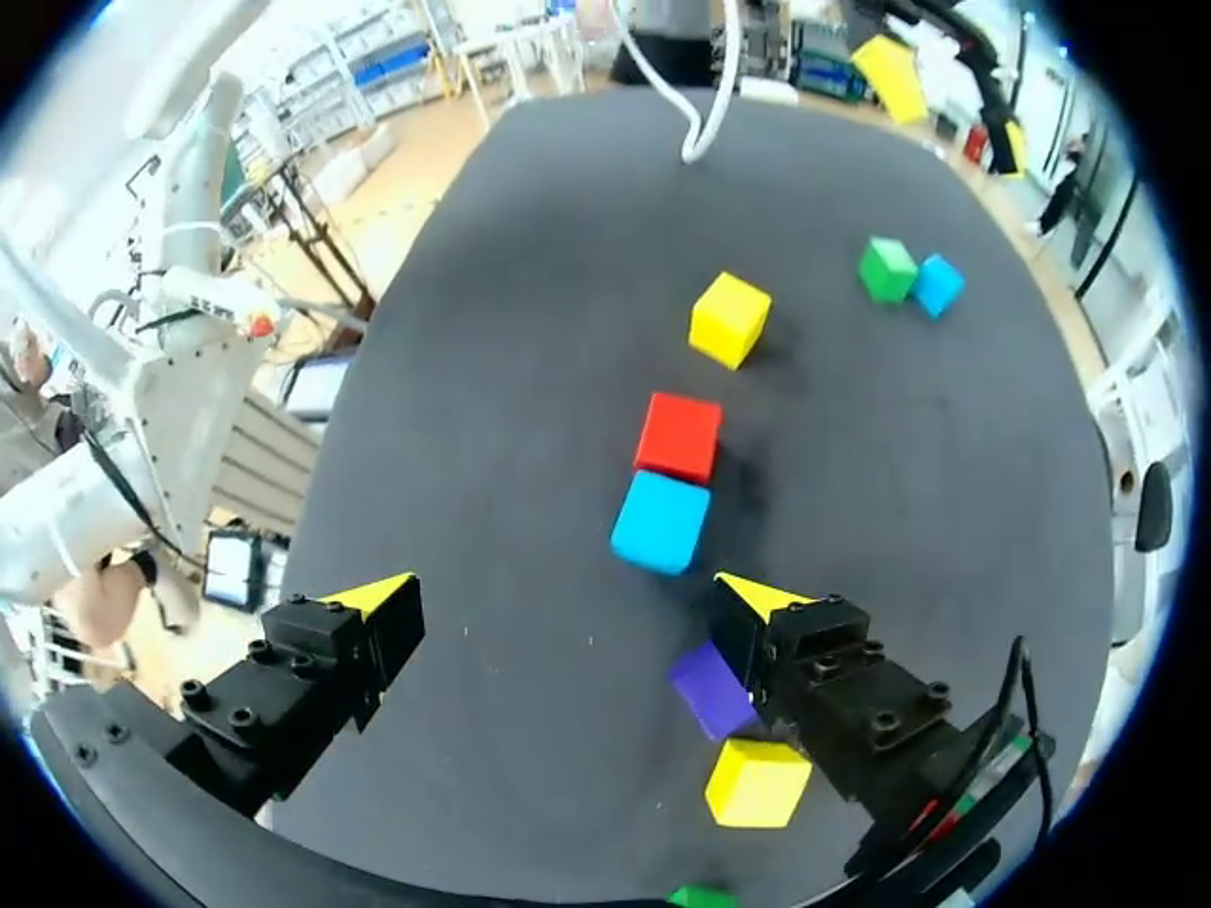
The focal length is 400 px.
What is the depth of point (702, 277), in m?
0.225
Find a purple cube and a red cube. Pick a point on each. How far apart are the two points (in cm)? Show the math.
Purple cube: at (710, 687), depth ~ 11.2 cm
Red cube: at (680, 434), depth ~ 15.4 cm
Offset across the image ~ 8.7 cm
Depth offset = 15.4 - 11.2 = 4.2 cm
Straight-line distance = sqrt(offset across the image**2 + depth offset**2) = sqrt(8.7**2 + 4.2**2) = 9.7 cm
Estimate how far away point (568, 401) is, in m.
0.202
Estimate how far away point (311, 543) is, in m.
0.189
